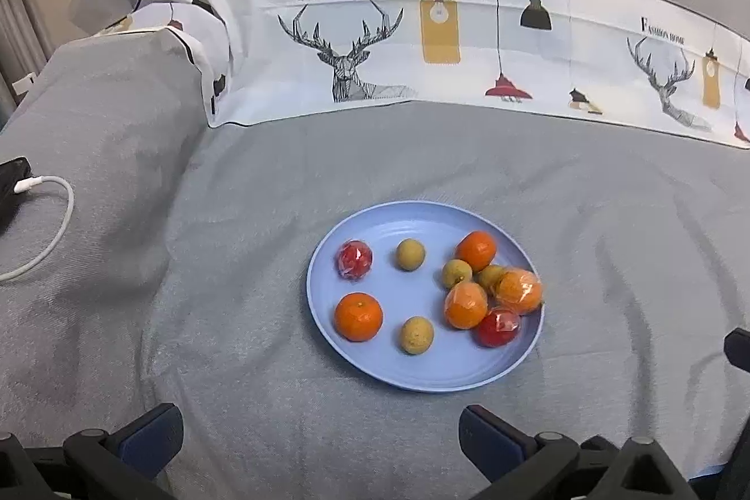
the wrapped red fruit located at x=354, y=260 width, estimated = 3 centimeters
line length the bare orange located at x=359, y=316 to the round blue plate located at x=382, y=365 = 4 centimeters
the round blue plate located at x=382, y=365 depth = 32 centimeters
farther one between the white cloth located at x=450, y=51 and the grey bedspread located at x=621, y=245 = the white cloth
